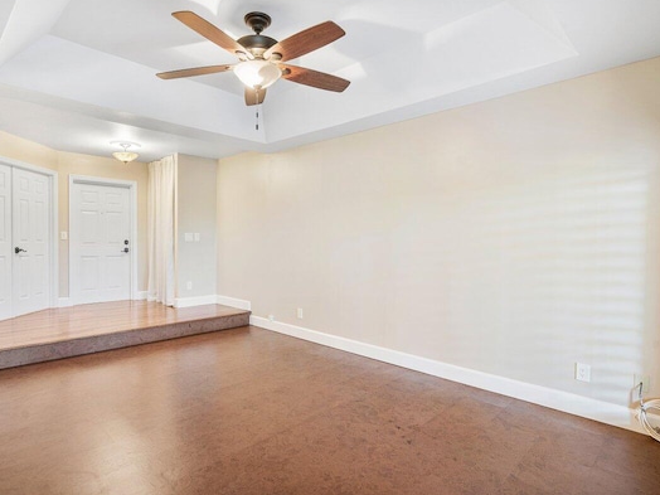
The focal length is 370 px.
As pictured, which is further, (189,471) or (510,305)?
(510,305)

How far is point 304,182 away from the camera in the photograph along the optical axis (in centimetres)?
468

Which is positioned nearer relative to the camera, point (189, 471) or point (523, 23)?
point (189, 471)

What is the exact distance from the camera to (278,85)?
3.87m

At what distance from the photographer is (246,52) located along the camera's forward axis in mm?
2258

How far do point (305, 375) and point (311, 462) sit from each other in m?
1.35

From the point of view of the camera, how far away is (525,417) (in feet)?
9.11

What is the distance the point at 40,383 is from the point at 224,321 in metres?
2.31

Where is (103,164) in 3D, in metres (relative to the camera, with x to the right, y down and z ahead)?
(-3.71, -1.36, 5.82)

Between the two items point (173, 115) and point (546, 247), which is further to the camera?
point (173, 115)

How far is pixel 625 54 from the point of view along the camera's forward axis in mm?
2527

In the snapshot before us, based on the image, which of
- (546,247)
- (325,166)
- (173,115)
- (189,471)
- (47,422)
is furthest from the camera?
(325,166)

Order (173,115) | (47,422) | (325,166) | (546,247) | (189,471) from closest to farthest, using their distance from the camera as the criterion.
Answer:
(189,471)
(47,422)
(546,247)
(173,115)
(325,166)

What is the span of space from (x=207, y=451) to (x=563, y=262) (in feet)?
9.21

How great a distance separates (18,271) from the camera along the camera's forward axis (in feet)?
15.5

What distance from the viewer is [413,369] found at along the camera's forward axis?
3682 mm

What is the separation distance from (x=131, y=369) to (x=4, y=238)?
2.81m

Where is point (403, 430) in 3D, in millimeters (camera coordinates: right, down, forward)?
(483, 1223, 2527)

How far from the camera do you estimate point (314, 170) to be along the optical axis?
457 centimetres

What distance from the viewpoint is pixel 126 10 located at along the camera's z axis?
8.15 feet

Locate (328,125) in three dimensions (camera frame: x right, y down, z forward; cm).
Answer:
(-3, -126, 385)

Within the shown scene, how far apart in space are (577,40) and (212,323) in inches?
182

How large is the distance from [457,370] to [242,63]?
303 centimetres
